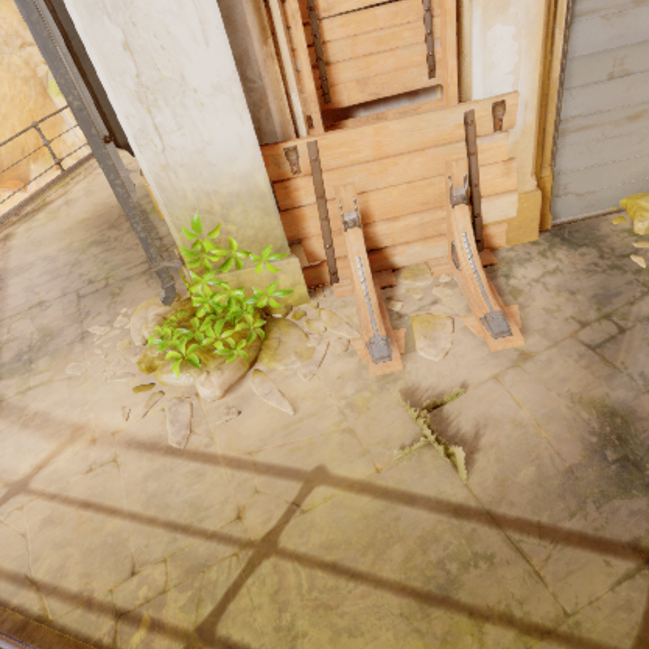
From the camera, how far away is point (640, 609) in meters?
2.75

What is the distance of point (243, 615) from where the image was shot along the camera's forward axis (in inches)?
123

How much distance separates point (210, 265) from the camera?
4.70 meters

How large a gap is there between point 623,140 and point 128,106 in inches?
178

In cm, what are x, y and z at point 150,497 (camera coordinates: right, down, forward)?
(-133, 130, 386)

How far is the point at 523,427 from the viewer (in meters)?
3.66

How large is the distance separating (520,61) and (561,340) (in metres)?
2.33

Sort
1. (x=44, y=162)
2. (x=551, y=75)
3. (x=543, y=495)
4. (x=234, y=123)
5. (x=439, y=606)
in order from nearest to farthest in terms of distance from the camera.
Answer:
(x=439, y=606)
(x=543, y=495)
(x=234, y=123)
(x=551, y=75)
(x=44, y=162)

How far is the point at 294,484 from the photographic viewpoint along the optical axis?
3.69m

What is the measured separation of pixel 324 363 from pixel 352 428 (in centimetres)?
76

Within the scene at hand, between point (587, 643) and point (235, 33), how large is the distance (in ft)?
14.7

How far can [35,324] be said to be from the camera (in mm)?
5854

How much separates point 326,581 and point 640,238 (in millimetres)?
4313

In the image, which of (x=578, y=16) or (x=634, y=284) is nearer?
(x=578, y=16)

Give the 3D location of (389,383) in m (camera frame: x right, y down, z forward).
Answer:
(0.55, 0.48, 4.19)

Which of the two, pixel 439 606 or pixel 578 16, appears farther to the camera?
pixel 578 16

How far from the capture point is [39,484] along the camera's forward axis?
163 inches

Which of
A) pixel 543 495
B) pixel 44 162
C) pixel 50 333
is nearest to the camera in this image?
pixel 543 495

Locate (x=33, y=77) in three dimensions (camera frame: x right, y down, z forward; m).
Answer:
(-13.99, -11.94, 23.46)

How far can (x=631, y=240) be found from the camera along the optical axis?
4892 mm

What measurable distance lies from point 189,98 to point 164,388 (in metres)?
2.54

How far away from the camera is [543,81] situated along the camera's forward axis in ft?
13.8

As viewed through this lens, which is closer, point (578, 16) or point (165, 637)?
point (165, 637)
